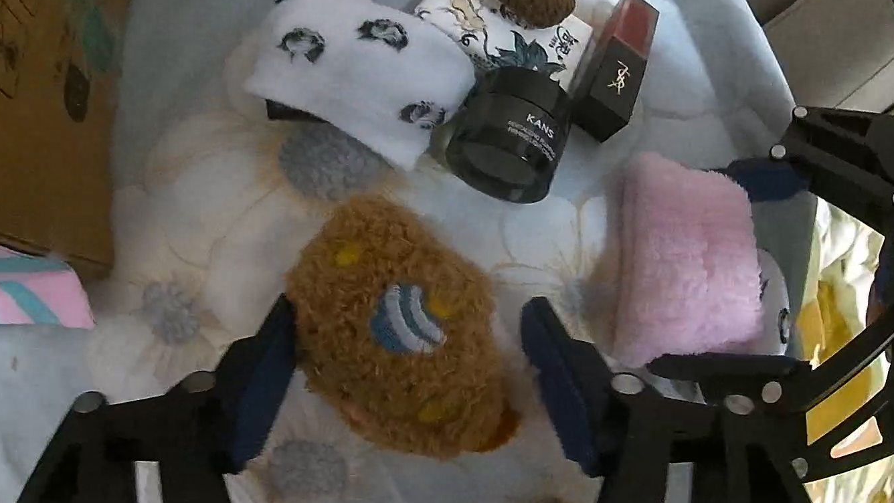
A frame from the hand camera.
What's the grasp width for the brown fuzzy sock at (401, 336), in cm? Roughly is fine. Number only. 5
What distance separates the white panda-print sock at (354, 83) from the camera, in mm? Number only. 126
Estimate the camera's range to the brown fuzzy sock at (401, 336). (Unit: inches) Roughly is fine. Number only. 4
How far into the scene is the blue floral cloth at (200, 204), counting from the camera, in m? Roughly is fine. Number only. 0.13
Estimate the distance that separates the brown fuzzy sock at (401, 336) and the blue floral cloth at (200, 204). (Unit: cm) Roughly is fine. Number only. 9
